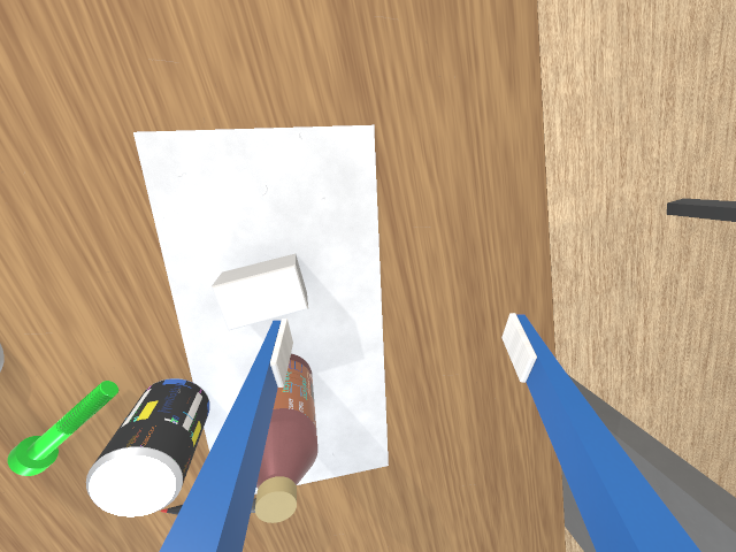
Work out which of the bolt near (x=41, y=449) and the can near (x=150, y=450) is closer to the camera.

The can

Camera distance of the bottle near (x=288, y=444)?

27.9 cm

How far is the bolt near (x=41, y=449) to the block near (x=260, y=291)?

28.7 cm

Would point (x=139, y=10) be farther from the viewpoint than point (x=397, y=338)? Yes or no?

No

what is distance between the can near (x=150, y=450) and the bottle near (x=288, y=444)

11.8 cm

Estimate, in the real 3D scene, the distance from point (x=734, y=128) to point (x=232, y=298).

199.6 cm

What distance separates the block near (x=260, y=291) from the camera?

32.1 cm

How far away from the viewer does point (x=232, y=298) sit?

31.7 cm

